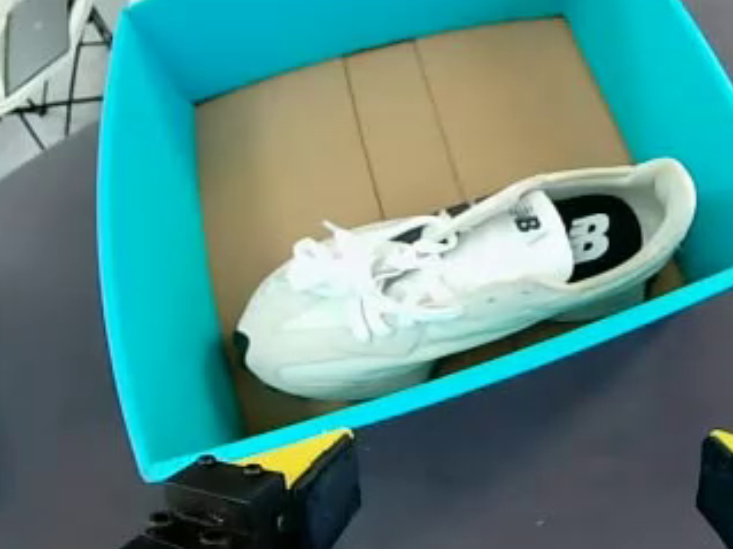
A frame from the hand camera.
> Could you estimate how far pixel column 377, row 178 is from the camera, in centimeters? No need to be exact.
It's roughly 37cm from the lens.
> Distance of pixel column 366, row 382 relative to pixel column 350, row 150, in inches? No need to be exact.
They're about 7in apart.
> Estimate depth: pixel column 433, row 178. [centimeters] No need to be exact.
That's 36cm.
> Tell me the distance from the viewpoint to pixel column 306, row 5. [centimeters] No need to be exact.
Depth: 33cm.
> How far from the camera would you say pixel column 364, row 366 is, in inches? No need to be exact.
Somewhere near 11in.
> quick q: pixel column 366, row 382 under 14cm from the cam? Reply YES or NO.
NO
